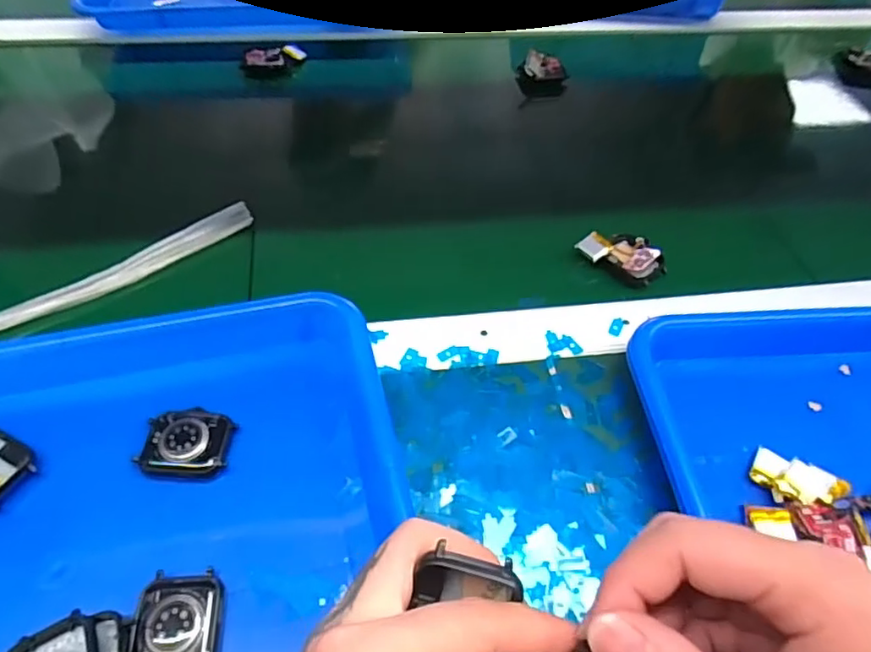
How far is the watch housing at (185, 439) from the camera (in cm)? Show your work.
Edge pixels: (133, 459), (227, 459)
True size: about 5.0 cm
Size in pixels = 227 - 133 = 94 px
Focal length: about 580 px
Depth = focal length * true size / size in pixels = 580 * 5.0 / 94 = 30.9 cm
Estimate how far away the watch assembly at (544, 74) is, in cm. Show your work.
Edge pixels: (515, 76), (568, 76)
True size: about 5.4 cm
Size in pixels = 568 - 515 = 53 px
Depth = focal length * true size / size in pixels = 580 * 5.4 / 53 = 59.1 cm
